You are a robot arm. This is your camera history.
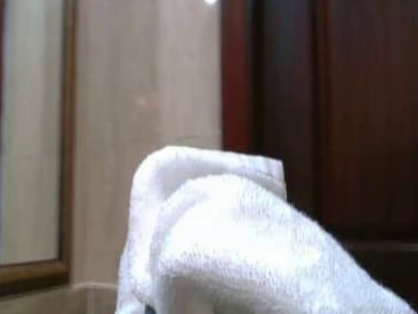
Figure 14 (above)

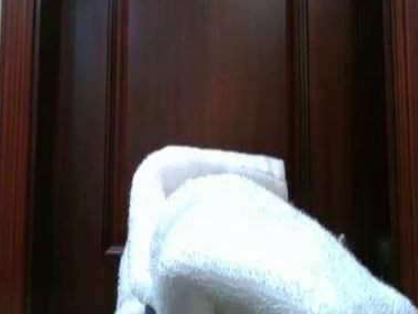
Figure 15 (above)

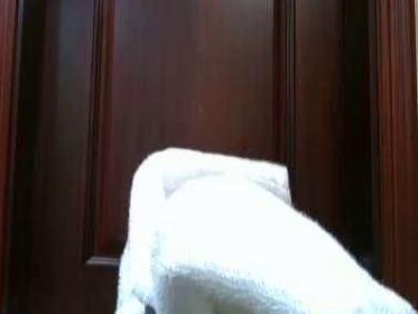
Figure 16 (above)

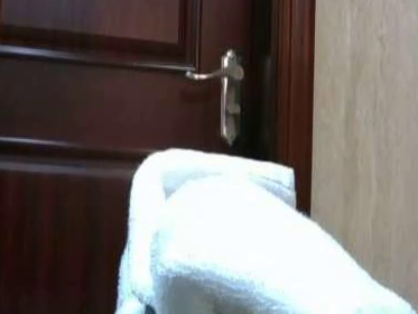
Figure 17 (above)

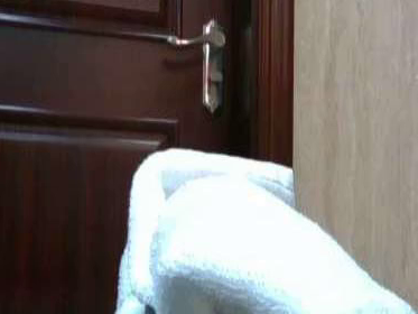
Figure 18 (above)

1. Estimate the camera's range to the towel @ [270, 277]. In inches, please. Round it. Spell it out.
seven inches
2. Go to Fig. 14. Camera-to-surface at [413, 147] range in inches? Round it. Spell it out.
thirty-three inches
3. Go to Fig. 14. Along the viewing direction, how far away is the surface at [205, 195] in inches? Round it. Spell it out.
eight inches
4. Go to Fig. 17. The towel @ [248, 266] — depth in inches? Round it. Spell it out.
six inches
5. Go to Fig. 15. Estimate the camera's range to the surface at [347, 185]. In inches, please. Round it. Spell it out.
thirty-two inches
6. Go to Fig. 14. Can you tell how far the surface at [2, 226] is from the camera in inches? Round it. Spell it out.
forty-one inches
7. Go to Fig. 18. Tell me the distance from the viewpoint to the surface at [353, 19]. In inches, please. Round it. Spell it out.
thirty-one inches
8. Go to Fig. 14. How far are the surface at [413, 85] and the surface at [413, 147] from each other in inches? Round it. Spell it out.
four inches
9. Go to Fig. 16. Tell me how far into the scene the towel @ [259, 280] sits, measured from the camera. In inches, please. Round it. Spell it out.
seven inches
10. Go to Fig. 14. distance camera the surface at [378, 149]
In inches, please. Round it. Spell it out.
thirty-four inches
